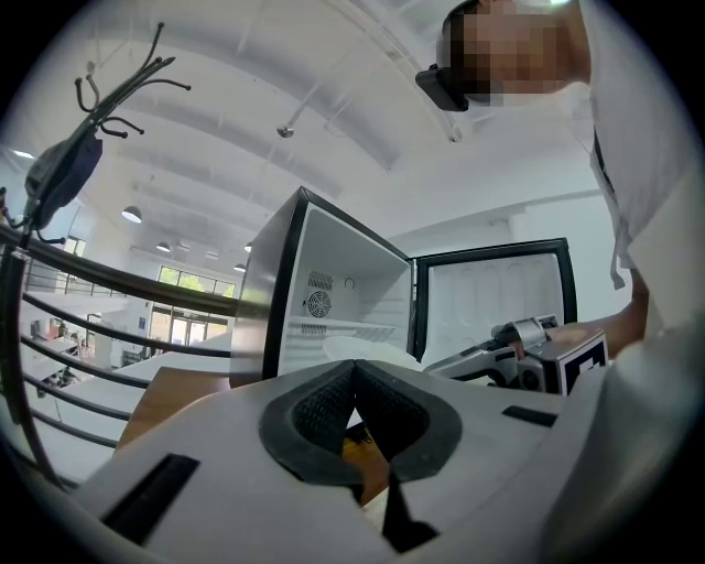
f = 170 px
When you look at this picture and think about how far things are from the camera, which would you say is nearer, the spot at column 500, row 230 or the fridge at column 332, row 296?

the fridge at column 332, row 296

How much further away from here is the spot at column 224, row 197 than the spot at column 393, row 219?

around 0.60 m

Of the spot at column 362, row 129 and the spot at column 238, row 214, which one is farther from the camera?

the spot at column 238, row 214

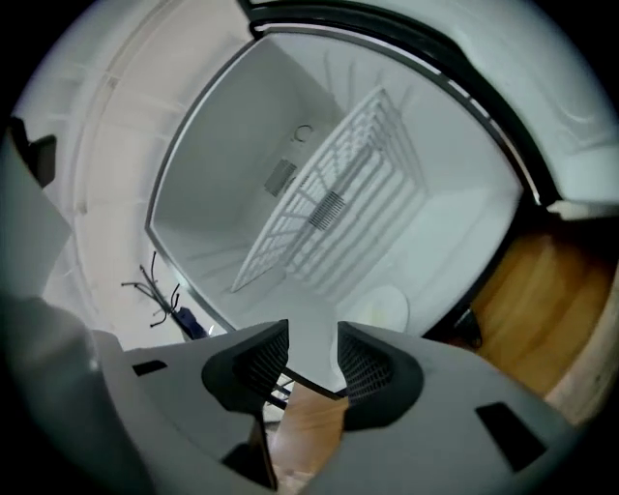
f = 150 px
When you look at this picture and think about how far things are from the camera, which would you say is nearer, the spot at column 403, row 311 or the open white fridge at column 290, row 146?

the spot at column 403, row 311

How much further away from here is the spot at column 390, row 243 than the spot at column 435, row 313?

around 0.19 m

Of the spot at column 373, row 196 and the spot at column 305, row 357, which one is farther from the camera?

the spot at column 373, row 196

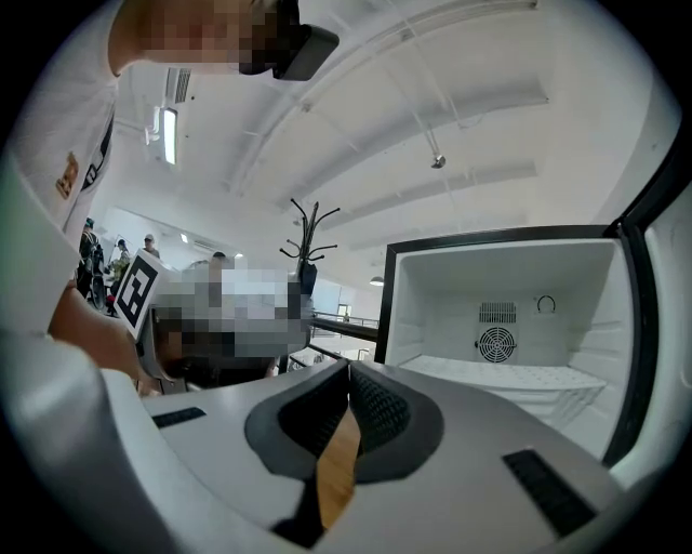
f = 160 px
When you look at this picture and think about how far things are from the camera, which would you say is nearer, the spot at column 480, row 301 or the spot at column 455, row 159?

the spot at column 480, row 301

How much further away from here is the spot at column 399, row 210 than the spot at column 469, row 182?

around 1.38 m

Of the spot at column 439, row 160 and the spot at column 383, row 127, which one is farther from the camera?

the spot at column 383, row 127

